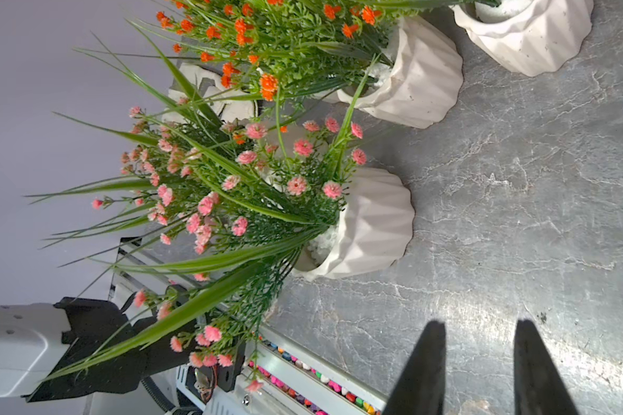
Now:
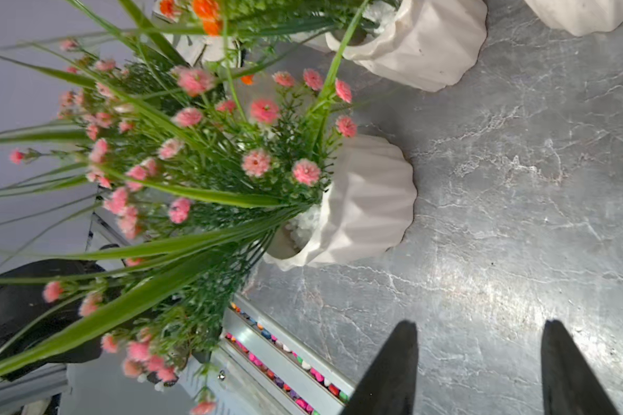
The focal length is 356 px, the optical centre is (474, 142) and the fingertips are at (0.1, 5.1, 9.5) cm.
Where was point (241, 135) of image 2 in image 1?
[281, 169]
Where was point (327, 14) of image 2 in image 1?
[340, 76]
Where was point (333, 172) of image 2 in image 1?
[349, 194]
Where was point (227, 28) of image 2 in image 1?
[279, 93]
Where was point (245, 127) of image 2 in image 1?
[286, 161]
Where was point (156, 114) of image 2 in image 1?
[218, 157]
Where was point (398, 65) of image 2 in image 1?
[394, 109]
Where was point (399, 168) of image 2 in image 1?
[399, 192]
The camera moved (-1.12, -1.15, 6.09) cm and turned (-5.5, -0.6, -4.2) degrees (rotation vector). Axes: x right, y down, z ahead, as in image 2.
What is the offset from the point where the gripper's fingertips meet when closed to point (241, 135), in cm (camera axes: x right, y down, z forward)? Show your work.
Match in image 1: (281, 169)
Lens distortion: small
Without the rotation = (281, 169) rotated by (5.5, 0.6, 4.2) degrees = (286, 121)
Disparity in x = 286 - 241 = 45 px
Pixels from centre = 286 - 474 = -188 px
Depth = (focal length · move right - pixels from centre · move ahead) / disparity = (356 · (-1.12) - (-188) · 6.09) / 45 = (-398.72 - (-1144.92)) / 45 = 746.2 / 45 = 16.6 cm
Right of the camera = (x - centre x) · depth / focal length = (241 - 474) · 16.6 / 356 = -10.9 cm
Down from the camera = (y - centre y) · depth / focal length = (135 - 142) · 16.6 / 356 = -0.3 cm
From the fingertips = (right, down, depth) - fingertips = (-10.9, -0.3, 16.6) - (0.1, 5.1, 9.5) = (-11.0, -5.4, 7.1) cm
Between the fingers? no
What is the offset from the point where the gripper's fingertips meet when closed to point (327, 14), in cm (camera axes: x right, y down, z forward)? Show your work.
Match in image 1: (340, 76)
Lens distortion: small
Without the rotation = (340, 76) rotated by (5.5, 0.6, 4.2) degrees = (348, 30)
Disparity in x = 348 - 327 = 21 px
Pixels from centre = 348 - 474 = -126 px
Depth = (focal length · move right - pixels from centre · move ahead) / disparity = (356 · (-1.12) - (-126) · 6.09) / 21 = (-398.72 - (-767.34)) / 21 = 368.62 / 21 = 17.6 cm
Right of the camera ≈ -7.2 cm
Down from the camera ≈ -5.9 cm
From the fingertips = (right, down, depth) - fingertips = (-7.2, -5.9, 17.6) - (0.1, 5.1, 9.5) = (-7.3, -11.0, 8.1) cm
Between the fingers? no
